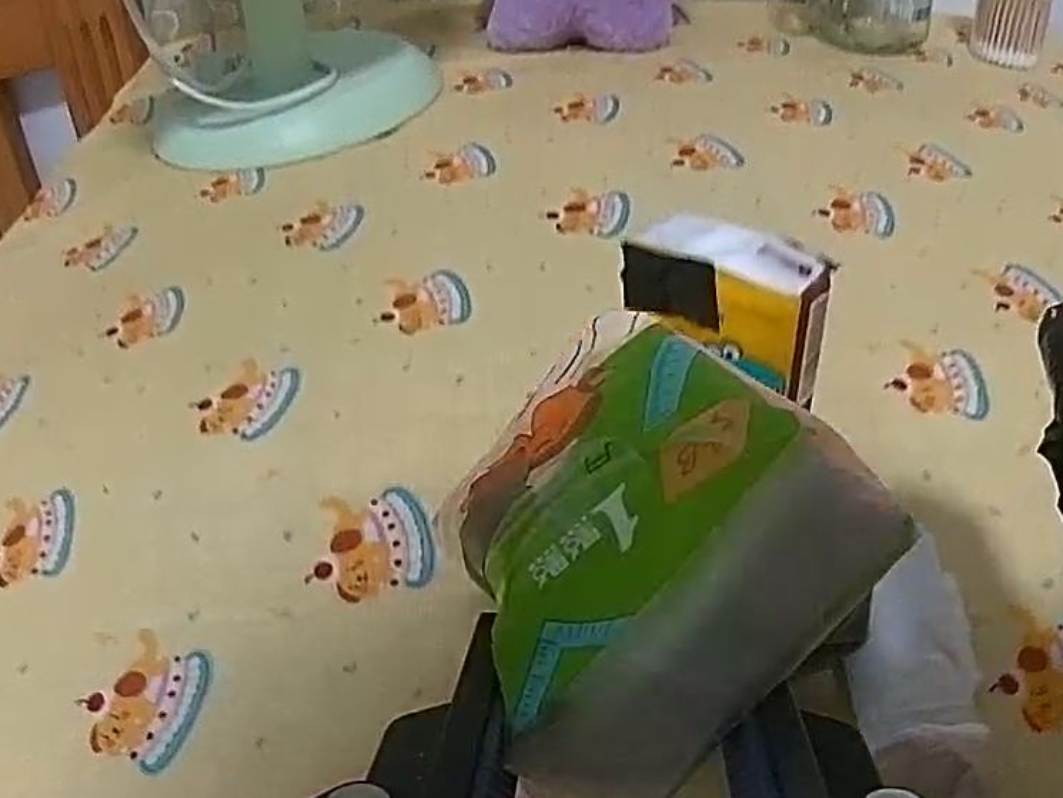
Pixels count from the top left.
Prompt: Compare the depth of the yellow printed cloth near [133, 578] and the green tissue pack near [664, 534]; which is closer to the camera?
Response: The green tissue pack

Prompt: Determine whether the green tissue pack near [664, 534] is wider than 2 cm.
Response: Yep

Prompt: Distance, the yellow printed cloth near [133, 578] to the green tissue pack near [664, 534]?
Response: 19.3 cm

